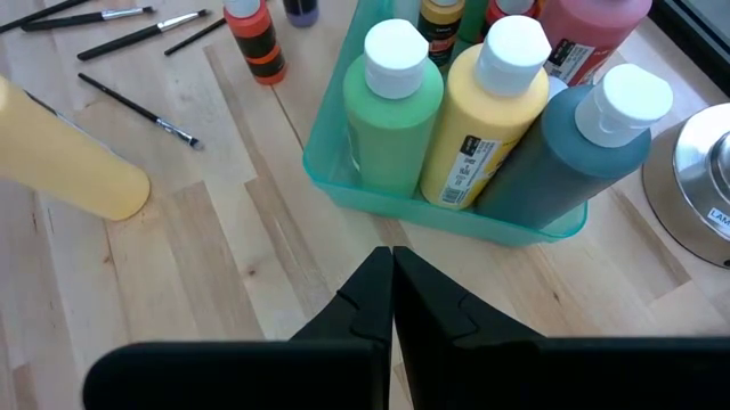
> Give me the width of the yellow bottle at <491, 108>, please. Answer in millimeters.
45 mm.
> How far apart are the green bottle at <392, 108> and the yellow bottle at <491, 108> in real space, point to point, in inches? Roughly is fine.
2 in.
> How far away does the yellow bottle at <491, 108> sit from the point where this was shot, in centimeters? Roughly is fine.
17 cm.
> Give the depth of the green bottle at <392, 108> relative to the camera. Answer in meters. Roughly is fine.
0.17 m.
